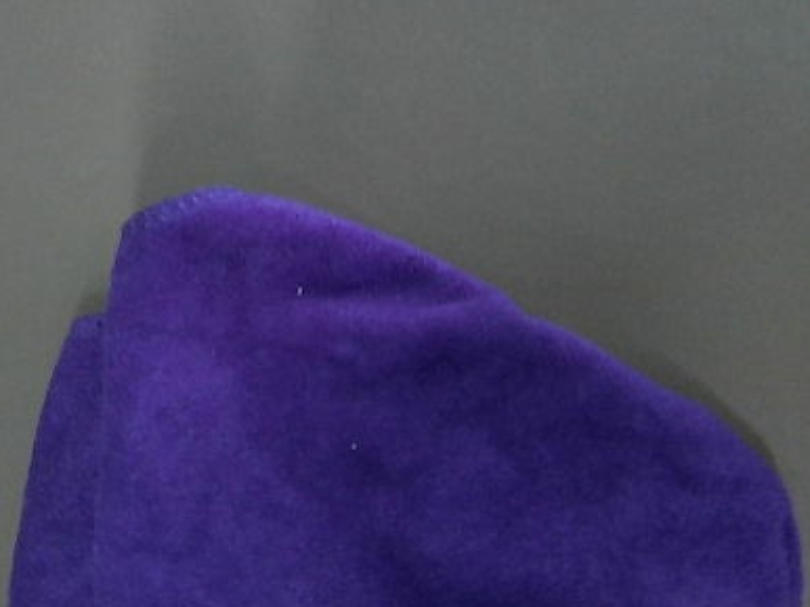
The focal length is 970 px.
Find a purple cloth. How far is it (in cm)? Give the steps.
Location: (332, 479)
Edges: (36, 445), (745, 445)
Size in pixels = 745 - 36 = 709 px
Physical size ≈ 18.6 cm
Depth = focal length · physical size / size in pixels = 970 · 18.6 / 709 = 25.4 cm
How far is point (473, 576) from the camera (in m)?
0.245
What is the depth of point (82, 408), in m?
0.263
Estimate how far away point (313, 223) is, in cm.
25.2
